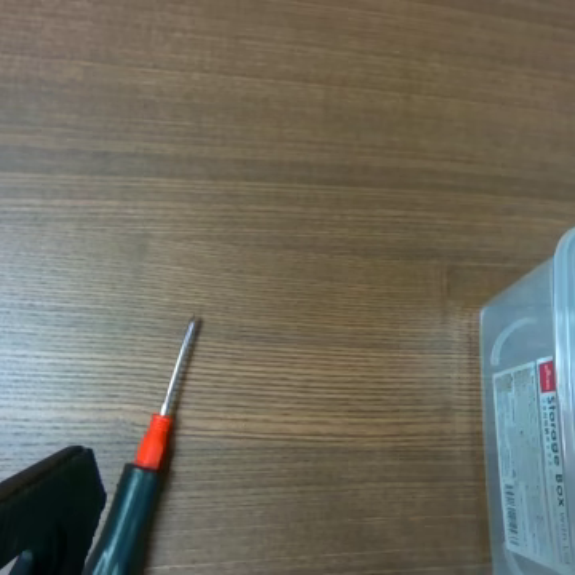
Operator: Lateral offset, tool tip to the black-and-red screwdriver? In centimeters, please.
Robot: left: 9.6 cm
Operator: In the camera on the hand, the black-and-red screwdriver is how much up or down from the gripper center line? In centimeters, please.
Robot: down: 12.2 cm
Operator: Teleop check — nudging the hand 3.3 cm forward, would it still be short of the black-and-red screwdriver?
Robot: yep
